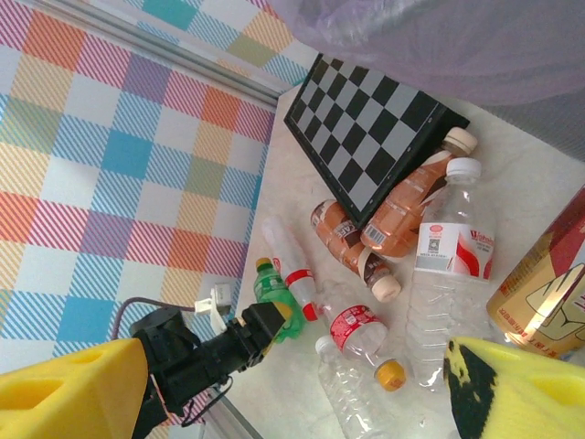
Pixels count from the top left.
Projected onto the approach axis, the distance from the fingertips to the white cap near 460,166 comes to 281 mm.
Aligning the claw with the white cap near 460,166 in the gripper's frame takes 171 mm right and 38 mm down.
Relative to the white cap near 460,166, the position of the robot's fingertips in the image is lower.
